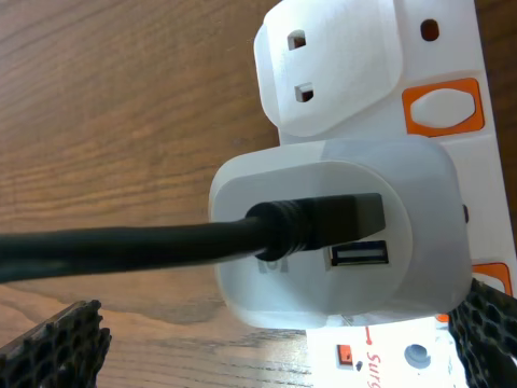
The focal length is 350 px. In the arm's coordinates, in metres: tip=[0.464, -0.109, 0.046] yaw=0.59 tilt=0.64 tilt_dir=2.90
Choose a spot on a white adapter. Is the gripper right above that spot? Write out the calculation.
White adapter: at (305, 291)
Where the gripper would land: (259, 320)
Gap right in the picture: about 0.014 m
Gap up in the picture: about 0.010 m
Picture right, in the arm's axes = (cos(yaw), sin(yaw)) = (cos(0.59), sin(0.59)) = (0.831, 0.556)
Picture up, in the arm's axes = (-sin(yaw), cos(yaw)) = (-0.556, 0.831)
Move = gap right * picture right + gap up * picture up = 0.014 * (0.831, 0.556) + 0.010 * (-0.556, 0.831) = (0.006, 0.016) m
New position = tip + move = (0.464, -0.109) + (0.006, 0.016) = (0.470, -0.093) m
Length of the move = sqrt(0.006^2 + 0.016^2) = 0.017 m
Lined up (within 0.02 m)? 0.017 < 0.02, so yes
